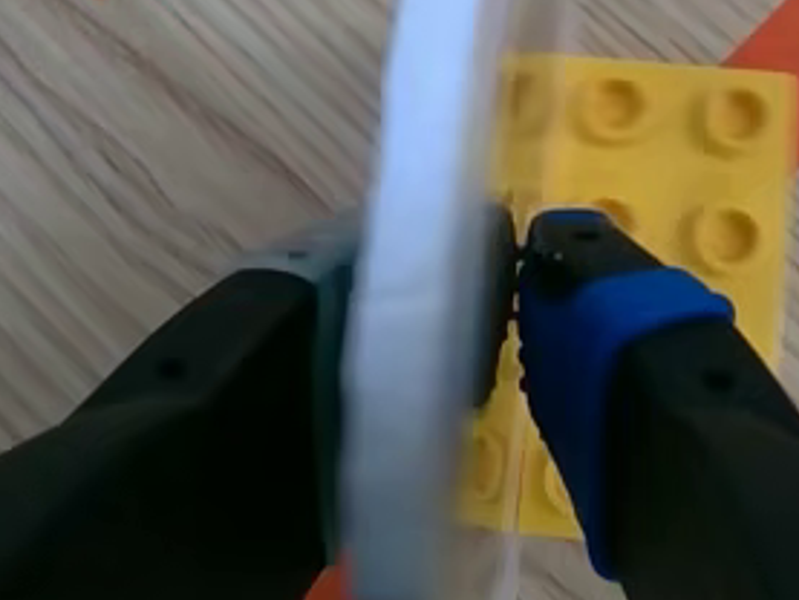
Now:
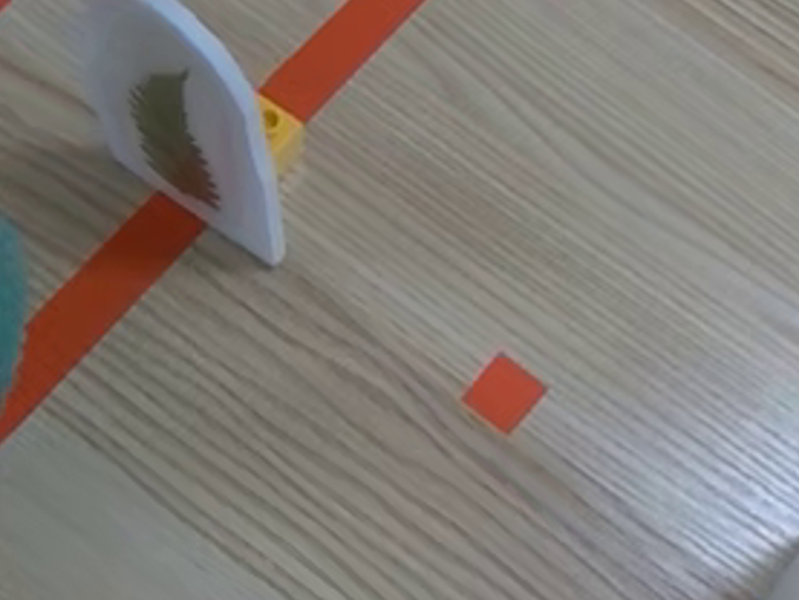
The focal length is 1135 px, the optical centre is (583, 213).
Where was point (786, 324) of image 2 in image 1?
out of view
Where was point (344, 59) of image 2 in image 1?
out of view
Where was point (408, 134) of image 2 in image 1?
out of view
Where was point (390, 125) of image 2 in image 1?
out of view
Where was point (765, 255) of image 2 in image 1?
out of view
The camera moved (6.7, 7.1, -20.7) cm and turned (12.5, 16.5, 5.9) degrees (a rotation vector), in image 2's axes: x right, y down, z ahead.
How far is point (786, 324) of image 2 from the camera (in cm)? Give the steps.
Same point in image 1: out of view, so can't triangulate
Depth ≈ 37.8 cm
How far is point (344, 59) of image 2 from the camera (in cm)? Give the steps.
Same point in image 1: out of view, so can't triangulate
Depth ≈ 38.3 cm
